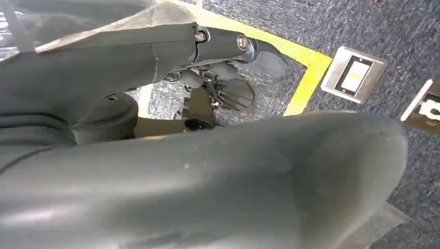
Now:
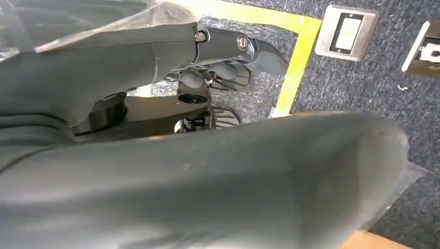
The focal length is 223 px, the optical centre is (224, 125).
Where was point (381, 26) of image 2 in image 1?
[387, 75]
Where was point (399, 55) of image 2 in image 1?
[400, 105]
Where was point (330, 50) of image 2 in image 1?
[336, 88]
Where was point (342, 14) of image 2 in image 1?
[352, 57]
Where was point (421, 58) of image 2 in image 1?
[420, 112]
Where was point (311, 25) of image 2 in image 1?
[321, 61]
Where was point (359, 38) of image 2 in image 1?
[365, 82]
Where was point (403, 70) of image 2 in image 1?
[401, 120]
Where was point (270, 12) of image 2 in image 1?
[283, 41]
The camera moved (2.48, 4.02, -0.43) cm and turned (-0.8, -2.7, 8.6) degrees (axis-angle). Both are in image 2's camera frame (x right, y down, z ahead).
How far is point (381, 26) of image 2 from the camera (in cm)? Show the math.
In image 1: (387, 75)
Lens distortion: small
Corrected for the turn = (387, 75) rotated by (0.8, 2.7, -8.6) degrees = (394, 44)
Parallax in y = 44 - 26 = 18 px
Pixels from centre = 44 - 125 = -81 px
Depth = (focal length × move down - pixels from centre × move ahead) / parallax = (223 × 4.02 - (-81) × (-0.43)) / 18 = (896.46 - 34.83) / 18 = 861.63 / 18 = 47.9 cm
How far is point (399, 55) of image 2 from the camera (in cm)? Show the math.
In image 1: (400, 105)
Lens distortion: small
Corrected for the turn = (400, 105) rotated by (0.8, 2.7, -8.6) degrees = (413, 73)
Parallax in y = 73 - 55 = 18 px
Pixels from centre = 73 - 125 = -52 px
Depth = (focal length × move down - pixels from centre × move ahead) / parallax = (223 × 4.02 - (-52) × (-0.43)) / 18 = (896.46 - 22.36) / 18 = 874.1 / 18 = 48.6 cm
